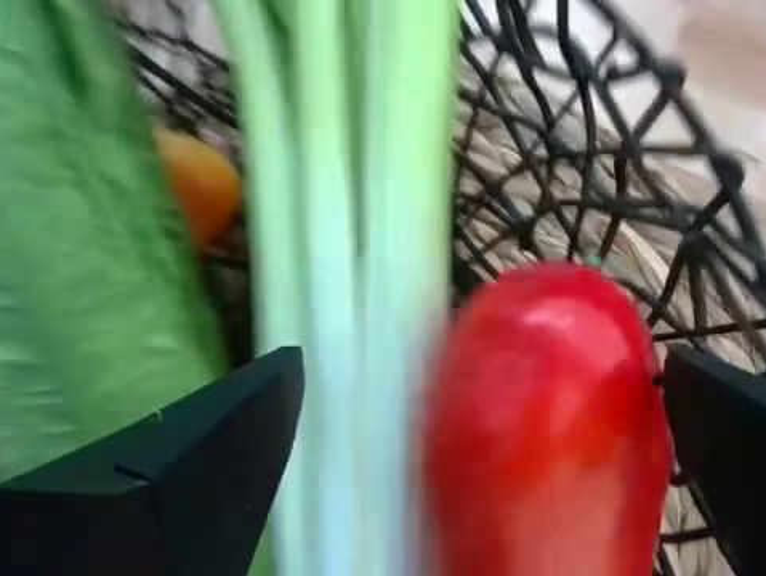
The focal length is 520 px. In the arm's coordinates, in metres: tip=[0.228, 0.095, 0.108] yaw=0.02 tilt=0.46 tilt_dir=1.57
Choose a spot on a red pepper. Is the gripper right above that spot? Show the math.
Red pepper: at (552, 419)
Going straight down, the gripper lands at: (495, 379)
Gap right in the picture ≈ 0.011 m
Gap up in the picture ≈ -0.008 m
Picture right, in the arm's axes = (cos(yaw), sin(yaw)) = (cos(0.02), sin(0.02)) = (1.000, 0.020)
Picture up, in the arm's axes = (-sin(yaw), cos(yaw)) = (-0.020, 1.000)
Move = gap right * picture right + gap up * picture up = 0.011 * (1.000, 0.020) + (-0.008) * (-0.020, 1.000) = (0.011, -0.008) m
New position = tip + move = (0.228, 0.095) + (0.011, -0.008) = (0.239, 0.087) m
Distance to move = sqrt(0.011^2 + (-0.008)^2) = 0.014 m
Lined up (within 0.02 m)? 0.014 < 0.02, so yes
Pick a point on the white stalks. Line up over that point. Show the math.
White stalks: at (342, 241)
Going straight down, the gripper lands at: (495, 379)
Gap right in the picture ≈ -0.035 m
Gap up in the picture ≈ 0.031 m
Picture right, in the arm's axes = (cos(yaw), sin(yaw)) = (cos(0.02), sin(0.02)) = (1.000, 0.020)
Picture up, in the arm's axes = (-sin(yaw), cos(yaw)) = (-0.020, 1.000)
Move = gap right * picture right + gap up * picture up = -0.035 * (1.000, 0.020) + 0.031 * (-0.020, 1.000) = (-0.036, 0.030) m
New position = tip + move = (0.228, 0.095) + (-0.036, 0.030) = (0.192, 0.125) m
Distance to move = sqrt((-0.036)^2 + 0.030^2) = 0.047 m
Lined up to begin with (within 0.02 m)? 0.047 >= 0.02, so no
